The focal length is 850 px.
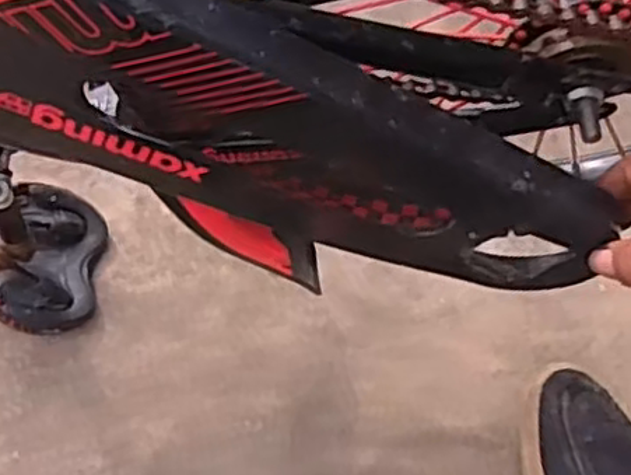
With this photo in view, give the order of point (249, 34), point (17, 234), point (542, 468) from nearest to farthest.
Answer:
point (249, 34)
point (17, 234)
point (542, 468)

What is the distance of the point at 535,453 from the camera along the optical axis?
773 millimetres

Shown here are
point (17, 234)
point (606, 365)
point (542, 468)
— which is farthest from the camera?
point (606, 365)

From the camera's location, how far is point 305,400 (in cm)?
78.8

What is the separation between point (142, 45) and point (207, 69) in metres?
0.030

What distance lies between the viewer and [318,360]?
80.2 cm

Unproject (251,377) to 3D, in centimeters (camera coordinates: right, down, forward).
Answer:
(-6.1, 12.8, 78.6)

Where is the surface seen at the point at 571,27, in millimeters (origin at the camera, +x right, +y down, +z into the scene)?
(121, -101, 425)

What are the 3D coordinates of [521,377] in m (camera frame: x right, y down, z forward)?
(0.186, 0.128, 0.829)

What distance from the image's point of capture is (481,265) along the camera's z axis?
508 mm

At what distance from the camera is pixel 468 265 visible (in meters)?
0.511

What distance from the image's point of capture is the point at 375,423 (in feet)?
2.607

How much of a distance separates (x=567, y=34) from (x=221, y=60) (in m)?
0.180

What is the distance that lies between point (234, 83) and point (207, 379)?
0.468 m

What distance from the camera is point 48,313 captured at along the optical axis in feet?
2.451

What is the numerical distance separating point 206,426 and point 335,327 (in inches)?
6.02

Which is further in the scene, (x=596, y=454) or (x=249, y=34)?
(x=596, y=454)

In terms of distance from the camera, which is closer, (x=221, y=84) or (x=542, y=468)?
(x=221, y=84)

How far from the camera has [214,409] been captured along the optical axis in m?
0.774

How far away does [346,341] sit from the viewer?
0.816m

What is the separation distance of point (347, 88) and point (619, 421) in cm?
52.2

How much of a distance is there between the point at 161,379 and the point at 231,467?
10.0cm
